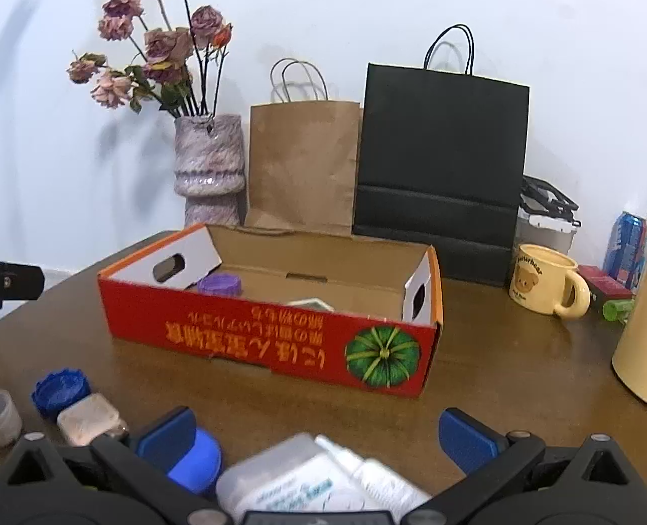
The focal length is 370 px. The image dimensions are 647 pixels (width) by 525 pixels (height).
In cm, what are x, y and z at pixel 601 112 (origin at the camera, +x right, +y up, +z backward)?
(52.1, 31.3, -52.2)

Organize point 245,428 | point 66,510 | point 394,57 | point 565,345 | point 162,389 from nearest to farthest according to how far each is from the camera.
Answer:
point 66,510 < point 245,428 < point 162,389 < point 565,345 < point 394,57

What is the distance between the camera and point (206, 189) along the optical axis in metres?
0.632

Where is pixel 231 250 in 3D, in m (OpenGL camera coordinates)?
(-0.138, 0.020, -0.548)

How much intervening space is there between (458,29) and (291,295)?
0.561 metres

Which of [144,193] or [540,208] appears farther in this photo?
[144,193]

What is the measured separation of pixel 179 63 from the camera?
0.508 metres

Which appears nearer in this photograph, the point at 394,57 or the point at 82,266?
the point at 394,57

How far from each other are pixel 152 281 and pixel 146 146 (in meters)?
0.514

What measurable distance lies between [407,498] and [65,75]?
3.832 feet

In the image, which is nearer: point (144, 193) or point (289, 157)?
point (289, 157)

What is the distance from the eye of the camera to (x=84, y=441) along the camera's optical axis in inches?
7.05

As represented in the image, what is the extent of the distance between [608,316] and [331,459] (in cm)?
54.2

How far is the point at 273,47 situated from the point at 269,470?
71.9 cm

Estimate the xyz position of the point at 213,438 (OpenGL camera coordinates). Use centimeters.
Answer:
(-7.3, -11.3, -21.6)

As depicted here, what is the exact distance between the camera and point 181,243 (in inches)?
18.92

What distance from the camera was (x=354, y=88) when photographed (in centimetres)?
63.8

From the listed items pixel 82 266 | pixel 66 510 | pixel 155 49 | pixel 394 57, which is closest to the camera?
pixel 66 510

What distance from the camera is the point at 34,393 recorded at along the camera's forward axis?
0.227 m

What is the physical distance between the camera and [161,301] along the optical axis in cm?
31.8

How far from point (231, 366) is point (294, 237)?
0.237 metres

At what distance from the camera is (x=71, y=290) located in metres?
0.477

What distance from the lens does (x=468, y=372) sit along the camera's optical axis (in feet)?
1.093
